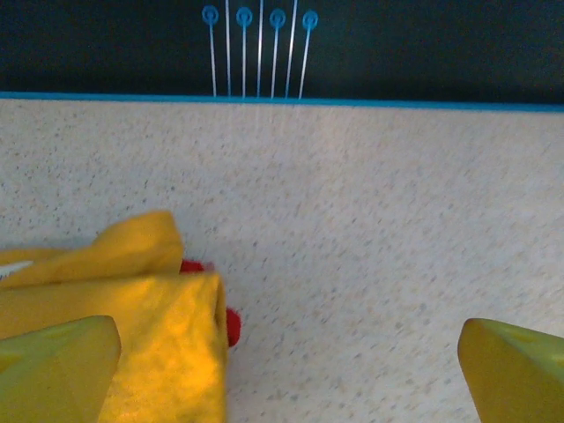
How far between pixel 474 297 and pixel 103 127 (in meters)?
0.389

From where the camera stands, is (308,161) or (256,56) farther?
(256,56)

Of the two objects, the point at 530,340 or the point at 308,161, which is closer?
the point at 530,340

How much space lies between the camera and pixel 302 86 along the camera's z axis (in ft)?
1.448

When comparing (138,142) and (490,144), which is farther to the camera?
(490,144)

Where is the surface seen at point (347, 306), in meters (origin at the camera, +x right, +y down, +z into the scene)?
(0.049, 0.070, 0.253)

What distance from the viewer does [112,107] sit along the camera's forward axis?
38.8 cm

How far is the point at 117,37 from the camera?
1.234 ft

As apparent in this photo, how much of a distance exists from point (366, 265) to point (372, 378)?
86 millimetres

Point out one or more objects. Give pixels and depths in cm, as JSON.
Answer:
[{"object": "yellow cloth", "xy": [132, 299], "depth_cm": 15.4}]

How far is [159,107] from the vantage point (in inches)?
15.54

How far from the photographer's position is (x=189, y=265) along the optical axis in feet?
0.612

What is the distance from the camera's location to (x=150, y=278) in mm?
162

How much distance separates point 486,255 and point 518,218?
67mm

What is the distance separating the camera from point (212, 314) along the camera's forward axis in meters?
0.147

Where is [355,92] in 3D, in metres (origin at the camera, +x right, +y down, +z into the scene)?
(0.098, -0.157, 0.456)

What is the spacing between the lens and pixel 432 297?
0.865 ft

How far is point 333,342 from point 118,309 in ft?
0.472
